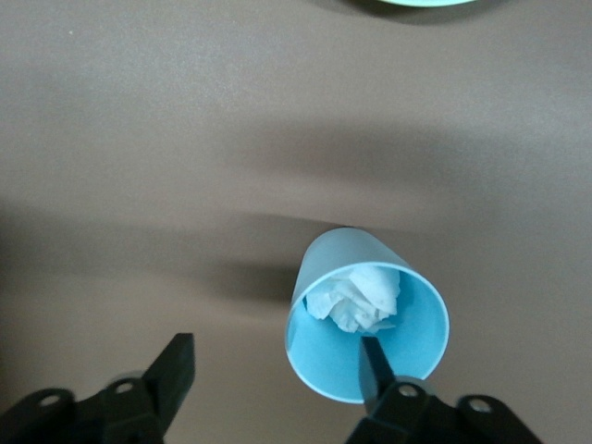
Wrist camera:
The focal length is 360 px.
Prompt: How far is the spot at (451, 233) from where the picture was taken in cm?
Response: 24.0

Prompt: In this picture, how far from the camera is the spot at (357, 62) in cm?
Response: 20.7

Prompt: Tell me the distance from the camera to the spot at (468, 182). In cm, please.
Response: 23.0

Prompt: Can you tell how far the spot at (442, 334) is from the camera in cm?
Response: 16.9

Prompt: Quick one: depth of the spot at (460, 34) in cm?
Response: 20.3

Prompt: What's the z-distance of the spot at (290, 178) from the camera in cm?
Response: 22.7

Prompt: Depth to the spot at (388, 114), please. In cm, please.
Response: 21.6

